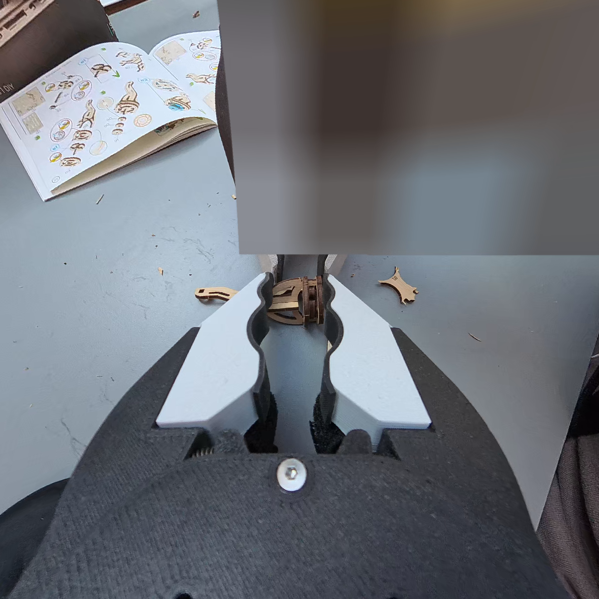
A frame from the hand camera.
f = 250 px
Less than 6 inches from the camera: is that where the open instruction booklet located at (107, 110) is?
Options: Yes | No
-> No
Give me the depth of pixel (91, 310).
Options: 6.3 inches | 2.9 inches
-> 6.3 inches
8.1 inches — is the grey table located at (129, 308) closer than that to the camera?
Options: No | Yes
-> Yes
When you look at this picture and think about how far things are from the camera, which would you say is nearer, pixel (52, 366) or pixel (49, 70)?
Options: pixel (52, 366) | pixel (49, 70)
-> pixel (52, 366)
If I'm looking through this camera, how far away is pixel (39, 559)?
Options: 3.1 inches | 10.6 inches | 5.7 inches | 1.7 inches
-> 1.7 inches
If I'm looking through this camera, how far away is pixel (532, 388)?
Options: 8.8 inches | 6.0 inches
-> 6.0 inches
